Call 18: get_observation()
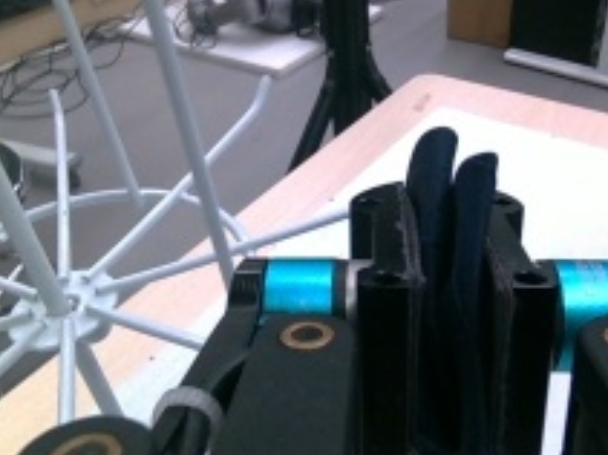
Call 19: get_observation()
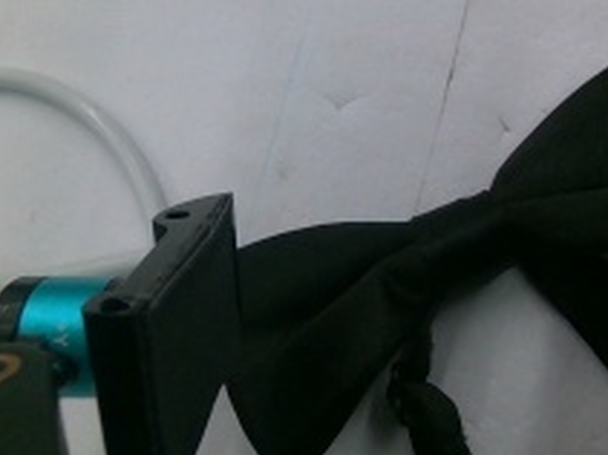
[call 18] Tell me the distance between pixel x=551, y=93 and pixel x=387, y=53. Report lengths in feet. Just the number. 2.1
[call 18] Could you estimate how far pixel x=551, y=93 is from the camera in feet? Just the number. 6.4
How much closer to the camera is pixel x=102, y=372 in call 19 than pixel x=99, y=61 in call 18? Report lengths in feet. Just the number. 7.8
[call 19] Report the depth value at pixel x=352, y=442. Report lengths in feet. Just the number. 0.4
